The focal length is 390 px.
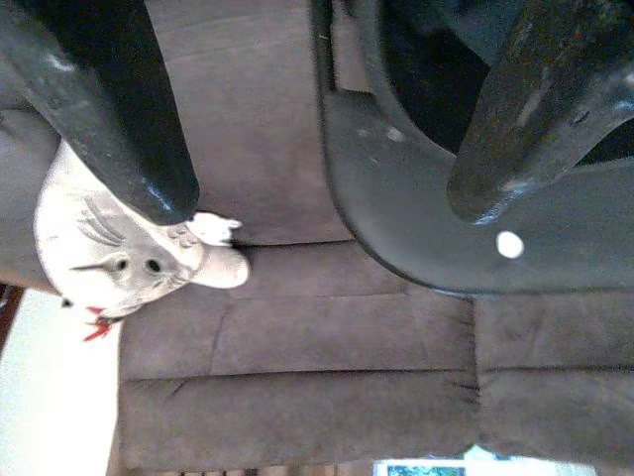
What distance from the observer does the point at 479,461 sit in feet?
3.697

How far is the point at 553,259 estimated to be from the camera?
33.0 cm

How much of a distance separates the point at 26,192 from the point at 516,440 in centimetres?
102.2

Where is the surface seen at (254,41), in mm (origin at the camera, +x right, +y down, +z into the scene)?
(-86, -275, 543)

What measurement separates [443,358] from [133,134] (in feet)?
2.973

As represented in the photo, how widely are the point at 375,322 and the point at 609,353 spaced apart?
0.478 meters

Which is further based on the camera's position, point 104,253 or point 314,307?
point 314,307

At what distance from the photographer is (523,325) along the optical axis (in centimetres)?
83.3

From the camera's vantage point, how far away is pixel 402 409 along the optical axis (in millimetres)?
862

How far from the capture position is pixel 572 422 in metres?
0.804

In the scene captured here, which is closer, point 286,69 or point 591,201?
point 591,201

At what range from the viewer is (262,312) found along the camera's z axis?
88.8 cm

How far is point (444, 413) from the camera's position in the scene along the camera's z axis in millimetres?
856

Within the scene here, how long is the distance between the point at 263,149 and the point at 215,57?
0.146 meters

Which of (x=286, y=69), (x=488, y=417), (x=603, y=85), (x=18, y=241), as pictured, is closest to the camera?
(x=603, y=85)

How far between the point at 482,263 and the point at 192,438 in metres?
0.814

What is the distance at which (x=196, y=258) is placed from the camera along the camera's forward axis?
2.598ft

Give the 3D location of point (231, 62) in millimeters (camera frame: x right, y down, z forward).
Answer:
(-119, -250, 552)

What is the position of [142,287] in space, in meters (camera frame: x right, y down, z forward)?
(-0.304, 0.079, 0.689)

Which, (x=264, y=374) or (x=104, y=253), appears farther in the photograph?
(x=264, y=374)

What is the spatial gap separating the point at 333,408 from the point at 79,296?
55.7 centimetres

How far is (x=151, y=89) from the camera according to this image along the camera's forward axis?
7.2 cm

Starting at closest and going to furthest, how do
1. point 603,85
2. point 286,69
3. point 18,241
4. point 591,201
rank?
point 603,85
point 591,201
point 286,69
point 18,241
